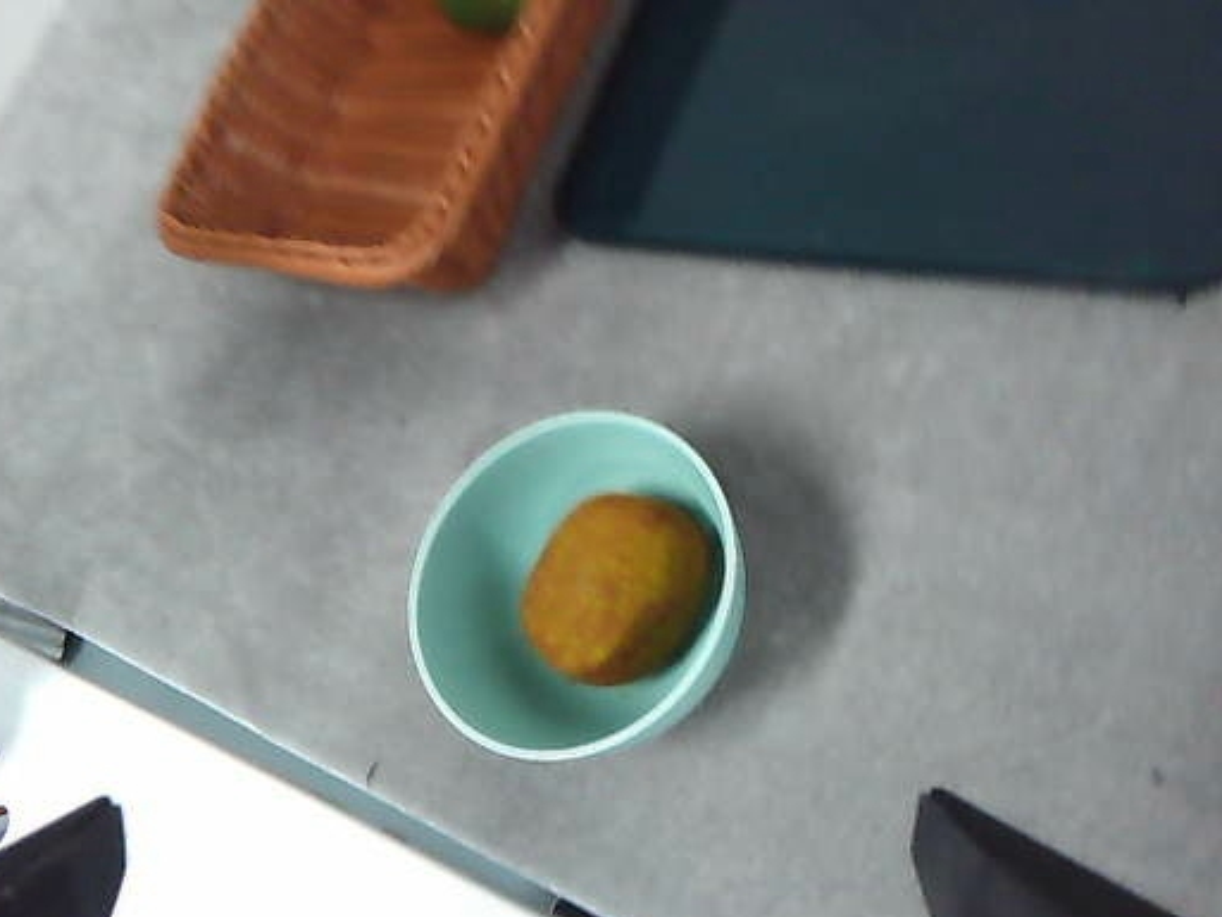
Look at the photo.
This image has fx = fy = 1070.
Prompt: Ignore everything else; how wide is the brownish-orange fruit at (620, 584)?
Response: 6 cm.

